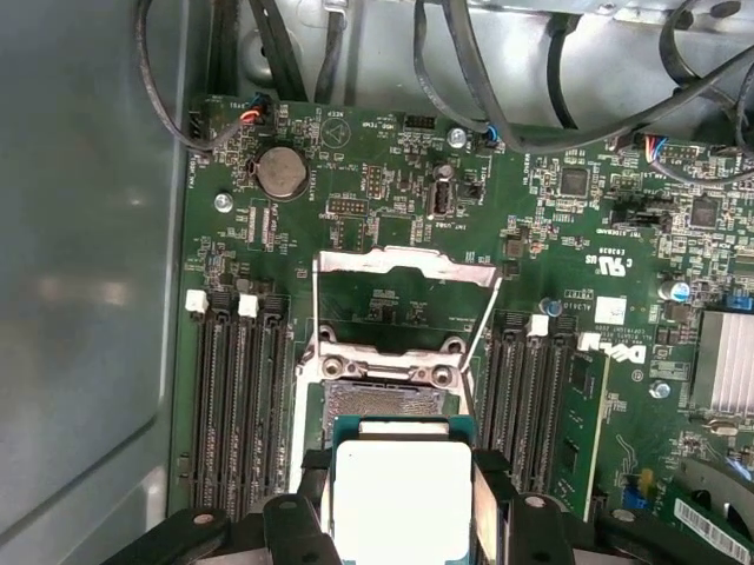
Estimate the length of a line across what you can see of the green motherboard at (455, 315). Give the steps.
Real span ~ 22.4 cm
Opposite edges: (181, 307), (703, 323)
Apparent span = sqrt((703 - 181)**2 + (323 - 307)**2) = 522 px
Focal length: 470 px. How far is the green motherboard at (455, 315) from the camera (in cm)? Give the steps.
Distance from the camera = focal length * real span / apparent span = 470 * 22.4 / 522 = 20.2 cm
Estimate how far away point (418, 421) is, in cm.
14.8
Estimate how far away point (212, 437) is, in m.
0.203
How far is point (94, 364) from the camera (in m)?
0.146
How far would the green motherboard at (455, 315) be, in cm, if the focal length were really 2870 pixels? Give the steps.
Distance from the camera = focal length * real span / apparent span = 2870 * 22.4 / 522 = 123.2 cm
